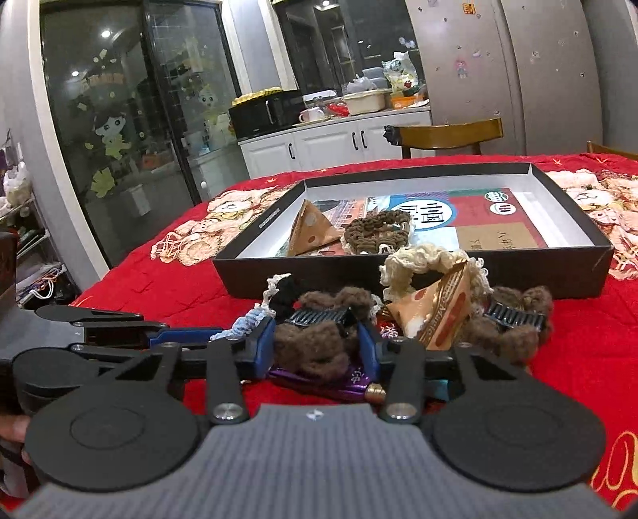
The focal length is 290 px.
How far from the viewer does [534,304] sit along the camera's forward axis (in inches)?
5.20

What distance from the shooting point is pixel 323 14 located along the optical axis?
174.2 cm

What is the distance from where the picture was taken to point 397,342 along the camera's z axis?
0.298 ft

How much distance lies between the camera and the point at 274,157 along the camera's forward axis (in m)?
1.998

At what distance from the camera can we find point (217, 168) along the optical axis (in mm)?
2047

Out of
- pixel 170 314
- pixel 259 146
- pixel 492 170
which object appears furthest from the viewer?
pixel 259 146

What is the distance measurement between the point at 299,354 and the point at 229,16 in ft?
9.076

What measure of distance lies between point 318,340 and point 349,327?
0.071 feet

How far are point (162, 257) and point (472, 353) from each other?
424 mm

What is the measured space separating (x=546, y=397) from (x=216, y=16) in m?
2.844

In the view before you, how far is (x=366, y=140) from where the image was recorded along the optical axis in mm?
1704

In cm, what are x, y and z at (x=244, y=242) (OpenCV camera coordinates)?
(-7.2, -1.2, 29.7)

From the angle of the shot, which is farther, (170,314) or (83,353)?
(170,314)

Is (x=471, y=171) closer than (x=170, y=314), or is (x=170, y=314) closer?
(x=170, y=314)

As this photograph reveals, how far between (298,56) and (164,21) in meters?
1.105

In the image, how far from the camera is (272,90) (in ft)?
6.142

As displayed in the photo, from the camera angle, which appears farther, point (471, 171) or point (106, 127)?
point (106, 127)

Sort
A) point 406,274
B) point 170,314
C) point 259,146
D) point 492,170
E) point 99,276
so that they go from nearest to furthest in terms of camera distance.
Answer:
point 406,274 < point 170,314 < point 492,170 < point 99,276 < point 259,146

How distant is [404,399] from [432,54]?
141.8 centimetres

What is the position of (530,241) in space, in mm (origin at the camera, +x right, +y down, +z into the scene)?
(189, -11, 212)

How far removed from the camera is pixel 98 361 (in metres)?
0.113

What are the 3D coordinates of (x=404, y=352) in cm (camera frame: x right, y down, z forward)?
(2.7, 3.0, 8.4)

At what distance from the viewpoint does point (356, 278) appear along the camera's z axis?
0.671 feet
